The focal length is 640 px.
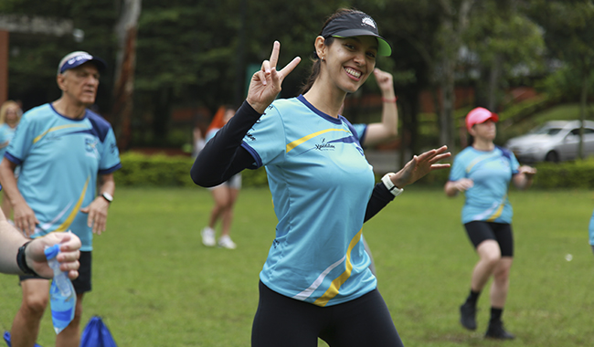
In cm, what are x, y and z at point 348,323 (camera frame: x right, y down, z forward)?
(24, 69, 294)

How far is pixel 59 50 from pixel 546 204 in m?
24.5

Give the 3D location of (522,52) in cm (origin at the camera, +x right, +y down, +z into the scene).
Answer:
(725, -389, 2073)

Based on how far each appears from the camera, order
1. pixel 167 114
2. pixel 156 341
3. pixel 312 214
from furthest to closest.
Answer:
1. pixel 167 114
2. pixel 156 341
3. pixel 312 214

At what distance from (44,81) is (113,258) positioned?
2695 centimetres

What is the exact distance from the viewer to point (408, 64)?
86.5ft

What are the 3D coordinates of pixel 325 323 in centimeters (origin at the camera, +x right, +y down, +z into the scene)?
(13, 68, 292)

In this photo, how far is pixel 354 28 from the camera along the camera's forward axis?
2.86 meters

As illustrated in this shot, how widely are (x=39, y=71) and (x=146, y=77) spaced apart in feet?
16.8

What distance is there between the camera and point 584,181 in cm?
2391

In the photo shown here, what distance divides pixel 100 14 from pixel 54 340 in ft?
96.2

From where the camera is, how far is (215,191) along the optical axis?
1071 centimetres

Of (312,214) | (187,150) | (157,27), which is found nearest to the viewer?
(312,214)

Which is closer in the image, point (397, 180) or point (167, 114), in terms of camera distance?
point (397, 180)

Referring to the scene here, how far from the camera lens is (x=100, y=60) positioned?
4.65 metres

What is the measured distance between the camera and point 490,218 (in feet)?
20.9

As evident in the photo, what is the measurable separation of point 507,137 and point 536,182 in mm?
10766

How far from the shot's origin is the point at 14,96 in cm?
3784

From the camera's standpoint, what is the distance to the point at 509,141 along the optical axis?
98.5ft

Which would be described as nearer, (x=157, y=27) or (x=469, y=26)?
(x=469, y=26)

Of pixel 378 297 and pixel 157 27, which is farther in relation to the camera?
pixel 157 27

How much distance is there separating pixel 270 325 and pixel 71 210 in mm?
2314

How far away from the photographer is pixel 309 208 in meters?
2.82
